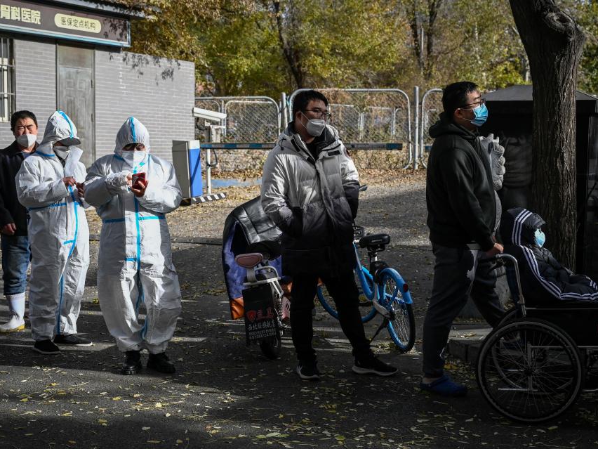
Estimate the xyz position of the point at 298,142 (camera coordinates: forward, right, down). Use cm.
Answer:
(552, 0, -55)

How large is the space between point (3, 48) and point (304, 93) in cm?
1158

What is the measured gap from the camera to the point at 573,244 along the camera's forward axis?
6687 mm

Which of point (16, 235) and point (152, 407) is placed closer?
point (152, 407)

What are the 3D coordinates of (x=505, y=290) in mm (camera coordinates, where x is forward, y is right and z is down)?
(7245, 1799, 576)

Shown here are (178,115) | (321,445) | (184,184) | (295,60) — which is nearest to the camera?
(321,445)

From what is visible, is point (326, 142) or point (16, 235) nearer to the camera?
point (326, 142)

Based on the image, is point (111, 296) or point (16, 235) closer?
point (111, 296)

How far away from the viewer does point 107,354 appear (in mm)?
6341

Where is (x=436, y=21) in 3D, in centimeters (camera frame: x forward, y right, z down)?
(3669, 610, -898)

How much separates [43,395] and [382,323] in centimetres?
255

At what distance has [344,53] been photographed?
33.8 meters

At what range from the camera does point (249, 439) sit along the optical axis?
14.6 ft

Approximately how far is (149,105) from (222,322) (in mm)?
11934

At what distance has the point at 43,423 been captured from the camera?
4.74 metres

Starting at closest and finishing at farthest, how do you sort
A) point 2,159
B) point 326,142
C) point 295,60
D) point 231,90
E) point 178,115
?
point 326,142, point 2,159, point 178,115, point 295,60, point 231,90

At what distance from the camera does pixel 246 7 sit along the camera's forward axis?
2431 centimetres

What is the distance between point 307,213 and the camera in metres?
5.46

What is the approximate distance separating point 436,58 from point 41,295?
32693 millimetres

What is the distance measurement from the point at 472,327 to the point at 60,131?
3.64m

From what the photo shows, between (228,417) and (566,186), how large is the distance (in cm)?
337

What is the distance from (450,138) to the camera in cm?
502

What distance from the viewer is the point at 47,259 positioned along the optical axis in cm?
638
